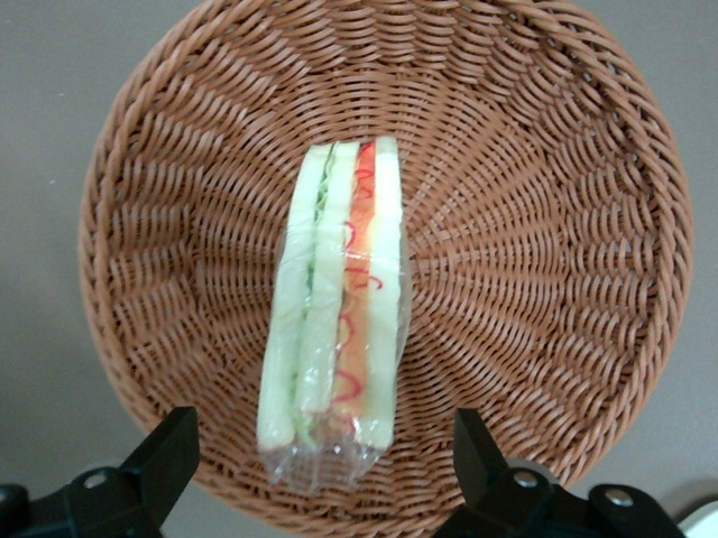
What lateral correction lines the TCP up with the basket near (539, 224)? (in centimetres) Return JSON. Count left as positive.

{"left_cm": -11.3}

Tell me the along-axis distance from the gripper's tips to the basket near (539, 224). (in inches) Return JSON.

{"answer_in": 3.7}

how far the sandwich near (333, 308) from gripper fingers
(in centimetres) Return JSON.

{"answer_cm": 4.0}

